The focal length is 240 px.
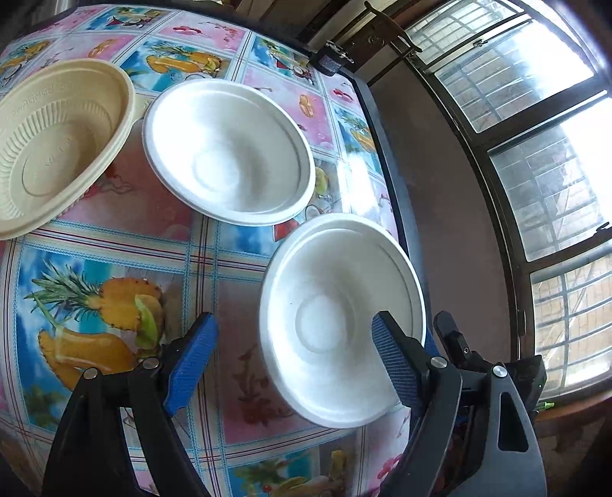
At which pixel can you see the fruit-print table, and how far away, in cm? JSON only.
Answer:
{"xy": [126, 202], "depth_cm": 12.8}

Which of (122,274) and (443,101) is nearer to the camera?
(122,274)

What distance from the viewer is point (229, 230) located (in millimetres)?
169

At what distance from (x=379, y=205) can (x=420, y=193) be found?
0.900m

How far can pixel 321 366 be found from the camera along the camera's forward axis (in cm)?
17.3

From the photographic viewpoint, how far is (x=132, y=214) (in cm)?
12.9

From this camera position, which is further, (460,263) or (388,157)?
(460,263)

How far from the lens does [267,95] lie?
245 millimetres

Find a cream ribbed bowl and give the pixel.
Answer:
(50, 152)

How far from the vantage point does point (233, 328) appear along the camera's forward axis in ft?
0.492

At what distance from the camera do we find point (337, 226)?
16.0 cm

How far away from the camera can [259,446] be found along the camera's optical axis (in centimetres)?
12.8

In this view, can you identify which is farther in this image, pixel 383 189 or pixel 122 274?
pixel 383 189

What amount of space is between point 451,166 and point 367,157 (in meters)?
0.844

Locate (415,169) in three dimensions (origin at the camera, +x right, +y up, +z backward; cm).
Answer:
(60.7, 40.6, -102.1)

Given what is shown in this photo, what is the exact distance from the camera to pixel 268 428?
138 millimetres

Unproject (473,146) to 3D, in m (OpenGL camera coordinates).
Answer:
(0.851, 0.494, -0.796)

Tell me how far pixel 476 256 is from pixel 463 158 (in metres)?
0.432

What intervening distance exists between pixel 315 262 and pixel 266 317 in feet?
0.258

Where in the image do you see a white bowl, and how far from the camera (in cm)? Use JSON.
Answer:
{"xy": [229, 152], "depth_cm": 18.5}
